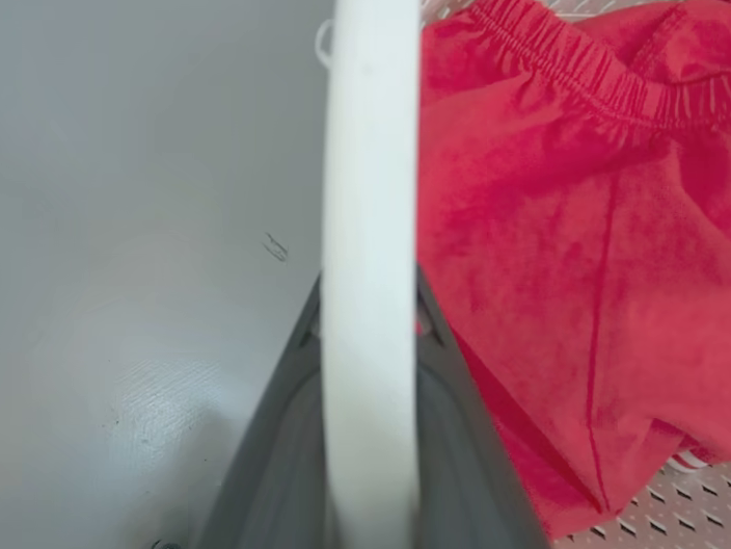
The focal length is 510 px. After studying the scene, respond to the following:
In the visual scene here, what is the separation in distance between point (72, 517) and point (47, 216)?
9.23 inches

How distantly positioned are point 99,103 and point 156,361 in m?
0.188

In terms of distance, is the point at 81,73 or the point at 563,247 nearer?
the point at 563,247

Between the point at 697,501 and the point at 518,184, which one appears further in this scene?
the point at 697,501

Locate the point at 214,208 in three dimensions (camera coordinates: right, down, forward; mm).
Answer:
(-110, -48, 366)

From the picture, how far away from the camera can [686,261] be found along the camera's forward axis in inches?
5.97

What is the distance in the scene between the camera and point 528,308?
0.158 metres

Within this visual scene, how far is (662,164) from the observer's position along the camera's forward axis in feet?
0.530

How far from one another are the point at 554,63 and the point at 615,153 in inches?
1.40

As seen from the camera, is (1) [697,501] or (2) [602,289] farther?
(1) [697,501]

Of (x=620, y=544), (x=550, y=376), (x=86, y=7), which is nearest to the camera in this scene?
(x=550, y=376)

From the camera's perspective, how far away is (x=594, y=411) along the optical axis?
14.9 centimetres

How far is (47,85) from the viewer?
32.7 centimetres

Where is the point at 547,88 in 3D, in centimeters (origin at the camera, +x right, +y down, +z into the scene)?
(6.0, -6.2, 16.7)

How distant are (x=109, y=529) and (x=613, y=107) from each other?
0.447 m

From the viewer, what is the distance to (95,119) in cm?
33.8

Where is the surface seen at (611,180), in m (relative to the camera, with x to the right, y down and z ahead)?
(0.078, -0.030, 0.163)

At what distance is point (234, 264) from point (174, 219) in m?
0.053

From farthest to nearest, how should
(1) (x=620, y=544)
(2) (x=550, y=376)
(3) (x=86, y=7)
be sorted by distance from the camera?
(3) (x=86, y=7) → (1) (x=620, y=544) → (2) (x=550, y=376)

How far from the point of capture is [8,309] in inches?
13.93

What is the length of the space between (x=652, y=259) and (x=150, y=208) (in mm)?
317

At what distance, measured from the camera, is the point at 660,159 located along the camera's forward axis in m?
0.163

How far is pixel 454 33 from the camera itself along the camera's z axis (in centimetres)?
16.6
